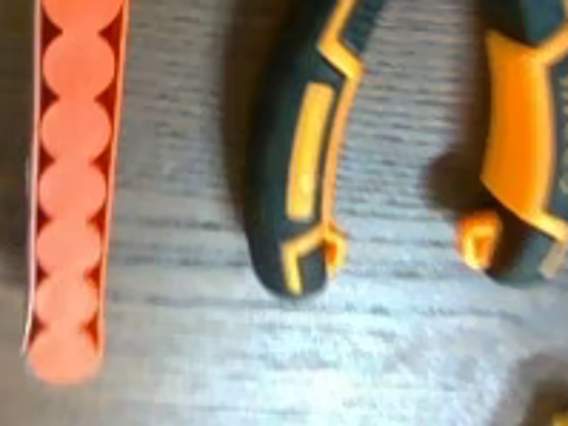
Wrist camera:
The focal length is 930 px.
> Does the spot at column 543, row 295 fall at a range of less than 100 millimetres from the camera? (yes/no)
no
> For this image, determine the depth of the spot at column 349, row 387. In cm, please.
Depth: 24.0 centimetres.
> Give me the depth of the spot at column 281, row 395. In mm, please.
Depth: 237 millimetres.
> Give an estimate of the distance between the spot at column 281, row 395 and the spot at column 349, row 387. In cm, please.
I'd say 1.7 centimetres.
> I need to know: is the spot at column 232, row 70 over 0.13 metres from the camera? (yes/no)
yes
